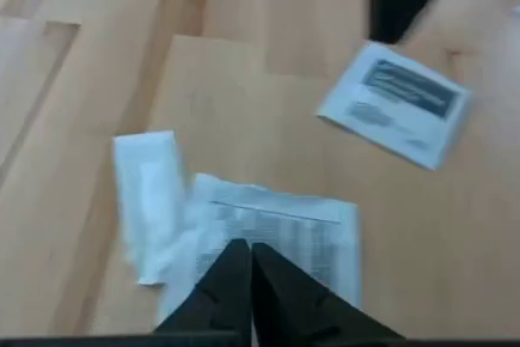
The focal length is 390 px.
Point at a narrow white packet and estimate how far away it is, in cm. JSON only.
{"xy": [147, 156], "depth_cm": 13.9}
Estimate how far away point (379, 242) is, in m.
0.12
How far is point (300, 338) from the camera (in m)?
0.06
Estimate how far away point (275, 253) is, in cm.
9.8
